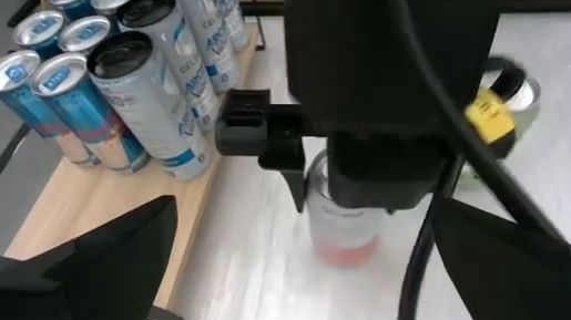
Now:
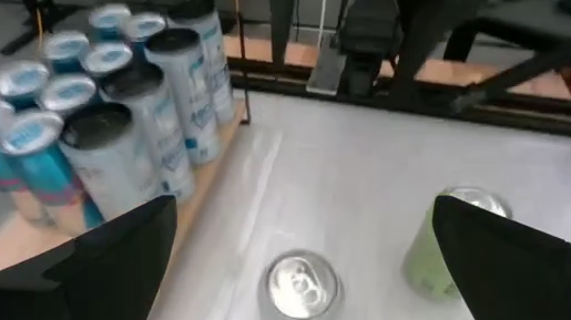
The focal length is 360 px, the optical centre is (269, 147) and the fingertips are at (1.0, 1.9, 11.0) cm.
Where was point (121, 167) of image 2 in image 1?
[151, 92]
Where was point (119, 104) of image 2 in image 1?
[137, 32]
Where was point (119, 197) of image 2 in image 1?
[153, 123]
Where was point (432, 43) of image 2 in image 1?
out of view
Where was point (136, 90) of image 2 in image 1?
[151, 16]
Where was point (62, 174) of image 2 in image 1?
[96, 111]
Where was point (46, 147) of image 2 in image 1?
[77, 85]
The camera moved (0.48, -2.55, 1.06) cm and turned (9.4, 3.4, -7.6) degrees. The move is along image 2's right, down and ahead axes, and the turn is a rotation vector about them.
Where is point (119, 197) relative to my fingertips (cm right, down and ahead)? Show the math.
In image 1: (153, 123)
Lens distortion: small
With the camera's turn undone = (153, 123) rotated by (-9.4, -3.4, 7.6) degrees = (129, 165)
Disparity in y = 165 - 197 = -32 px
Pixels from centre = 165 - 147 = 18 px
Depth = (focal length * move down - pixels from centre * move ahead) / disparity = (360 * (-2.55) - 18 * 1.06) / (-32) = (-918 - 19.08) / (-32) = -937.08 / (-32) = 29.3 cm
Right of the camera = (x - centre x) * depth / focal length = (119 - 269) * 29.3 / 360 = -12.2 cm
Down from the camera = (y - centre y) * depth / focal length = (197 - 147) * 29.3 / 360 = 4.1 cm
From the fingertips = (right, down, depth) - fingertips = (-12.2, 4.1, 29.3) - (1.0, 1.9, 11.0) = (-13.2, 2.2, 18.3) cm
If I closed now, would that point be between the fingertips? no
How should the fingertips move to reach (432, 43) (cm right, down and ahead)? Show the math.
In image 1: out of view, so can't triangulate
Depth: about 21.8 cm
Right of the camera: about 10.0 cm
Down from the camera: about -6.4 cm
From the fingertips = (right, down, depth) - fingertips = (10.0, -6.4, 21.8) - (1.0, 1.9, 11.0) = (9.0, -8.3, 10.8) cm
If I closed now, would that point be between the fingertips? no
